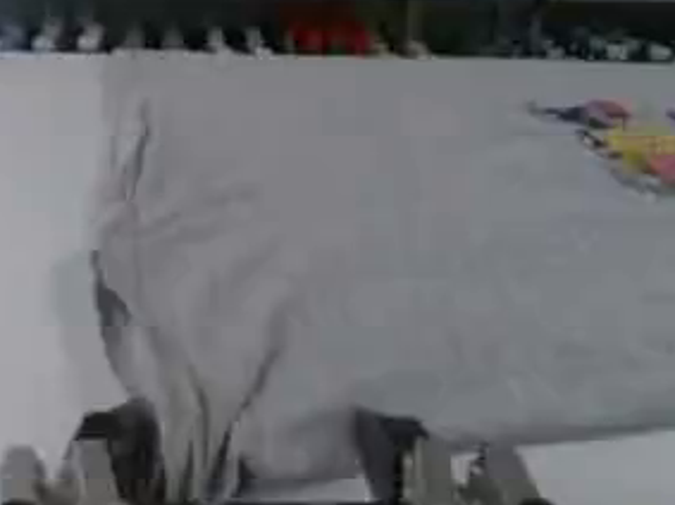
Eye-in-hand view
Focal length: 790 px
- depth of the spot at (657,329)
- 311 mm
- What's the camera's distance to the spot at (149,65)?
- 513 mm
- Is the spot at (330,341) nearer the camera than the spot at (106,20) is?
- yes
